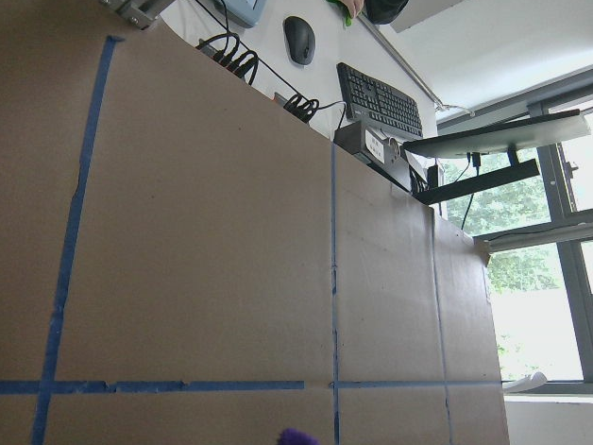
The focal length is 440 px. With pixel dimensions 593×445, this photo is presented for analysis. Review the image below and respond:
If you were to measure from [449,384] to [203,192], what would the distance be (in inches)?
28.46

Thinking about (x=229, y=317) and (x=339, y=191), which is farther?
(x=339, y=191)

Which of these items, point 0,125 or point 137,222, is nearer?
point 0,125

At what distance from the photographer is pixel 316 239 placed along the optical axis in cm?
66.8

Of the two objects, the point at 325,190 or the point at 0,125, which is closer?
the point at 0,125

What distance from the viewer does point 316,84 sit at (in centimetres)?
96.5

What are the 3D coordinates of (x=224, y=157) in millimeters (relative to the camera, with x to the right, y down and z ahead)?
(-90, -82, 550)

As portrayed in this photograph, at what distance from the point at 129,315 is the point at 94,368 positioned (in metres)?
0.055

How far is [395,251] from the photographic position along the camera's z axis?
86.6 cm

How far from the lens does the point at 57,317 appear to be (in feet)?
1.179

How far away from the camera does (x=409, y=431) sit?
0.766 metres

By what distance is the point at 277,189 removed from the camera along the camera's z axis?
617 millimetres

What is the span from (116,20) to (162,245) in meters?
0.243

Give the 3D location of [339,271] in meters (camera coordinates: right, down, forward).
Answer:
(0.068, 0.078, 0.698)

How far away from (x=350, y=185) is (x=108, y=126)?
0.451 meters

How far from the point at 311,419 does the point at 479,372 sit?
0.690 meters

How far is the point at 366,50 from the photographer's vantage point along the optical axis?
1.220 metres

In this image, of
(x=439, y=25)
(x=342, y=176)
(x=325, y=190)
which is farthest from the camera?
(x=439, y=25)

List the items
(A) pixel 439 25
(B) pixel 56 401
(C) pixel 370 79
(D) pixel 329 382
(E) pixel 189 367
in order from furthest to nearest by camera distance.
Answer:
(A) pixel 439 25
(C) pixel 370 79
(D) pixel 329 382
(E) pixel 189 367
(B) pixel 56 401

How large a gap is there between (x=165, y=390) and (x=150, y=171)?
220 mm

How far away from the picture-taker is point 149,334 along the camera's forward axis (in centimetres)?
42.0

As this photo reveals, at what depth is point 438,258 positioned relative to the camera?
1.038 m

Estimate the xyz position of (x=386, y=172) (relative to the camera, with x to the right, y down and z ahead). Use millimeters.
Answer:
(206, -114, 1002)
